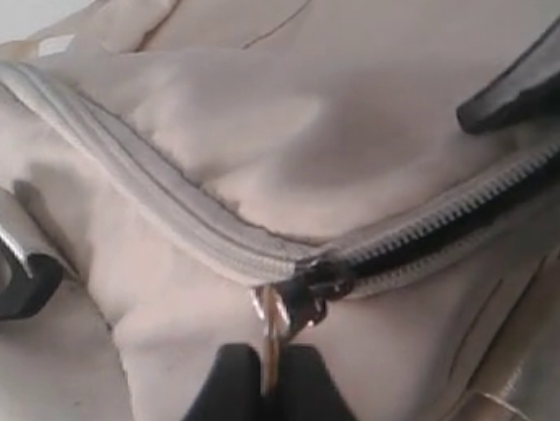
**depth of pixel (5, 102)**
9.2 inches from the camera.

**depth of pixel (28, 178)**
8.8 inches from the camera.

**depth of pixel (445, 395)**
6.7 inches from the camera.

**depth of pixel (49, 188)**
8.6 inches from the camera.

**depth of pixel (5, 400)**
7.2 inches from the camera.

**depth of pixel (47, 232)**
8.5 inches from the camera.

